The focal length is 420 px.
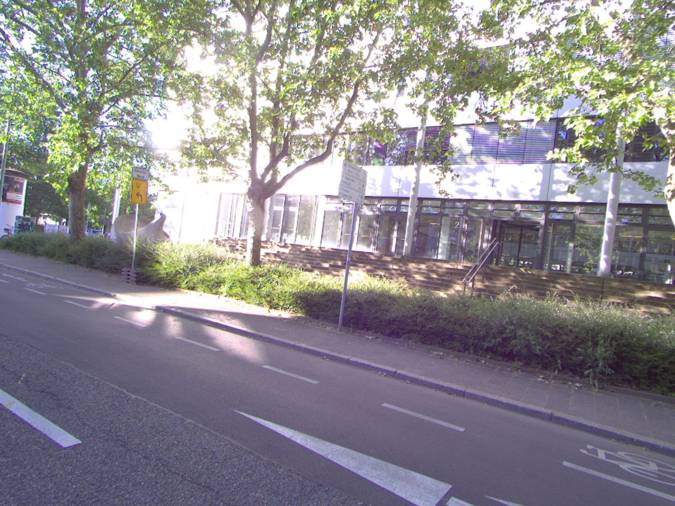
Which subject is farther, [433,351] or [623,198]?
[623,198]

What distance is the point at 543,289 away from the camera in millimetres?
14001

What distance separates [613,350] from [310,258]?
562 inches

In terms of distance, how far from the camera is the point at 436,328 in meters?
8.35

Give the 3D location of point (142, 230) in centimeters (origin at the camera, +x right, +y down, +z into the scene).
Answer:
(-743, -83, 1601)

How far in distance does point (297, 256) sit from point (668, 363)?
15.6 metres

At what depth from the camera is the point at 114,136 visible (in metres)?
20.8

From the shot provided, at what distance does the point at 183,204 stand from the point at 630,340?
2530cm

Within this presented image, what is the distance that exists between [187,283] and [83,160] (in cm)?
694

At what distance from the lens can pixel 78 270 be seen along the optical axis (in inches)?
595

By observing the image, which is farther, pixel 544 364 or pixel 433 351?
pixel 433 351

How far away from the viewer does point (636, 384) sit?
21.8 ft

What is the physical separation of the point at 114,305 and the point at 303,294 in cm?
433

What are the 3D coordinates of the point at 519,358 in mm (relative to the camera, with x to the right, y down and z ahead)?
(3365, 1878, 7626)

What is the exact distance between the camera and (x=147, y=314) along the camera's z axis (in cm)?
902

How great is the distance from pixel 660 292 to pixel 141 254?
1675 cm

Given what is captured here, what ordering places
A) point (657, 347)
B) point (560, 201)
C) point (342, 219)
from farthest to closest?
point (342, 219) > point (560, 201) > point (657, 347)

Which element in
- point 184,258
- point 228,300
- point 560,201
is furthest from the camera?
point 560,201

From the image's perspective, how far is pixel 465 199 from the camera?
21107 mm

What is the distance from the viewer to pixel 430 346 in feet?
27.3

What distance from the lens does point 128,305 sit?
984 cm

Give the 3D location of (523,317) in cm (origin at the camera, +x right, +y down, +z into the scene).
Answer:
(335, 111, 742)

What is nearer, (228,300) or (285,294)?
(285,294)
